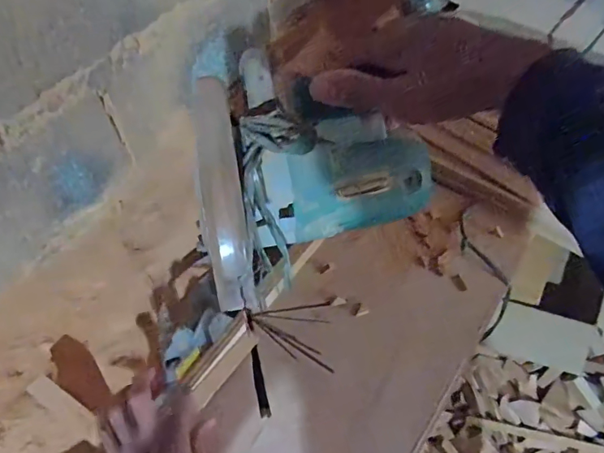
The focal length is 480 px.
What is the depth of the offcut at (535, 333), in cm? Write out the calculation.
Opposite edges: (496, 325), (590, 354)
Actual span ≈ 28.1 cm
Span in pixels = √((590 - 496)² + (354 - 325)²) = 98 px
Distance = focal length · actual span / span in pixels = 480 · 28.1 / 98 = 137.6 cm
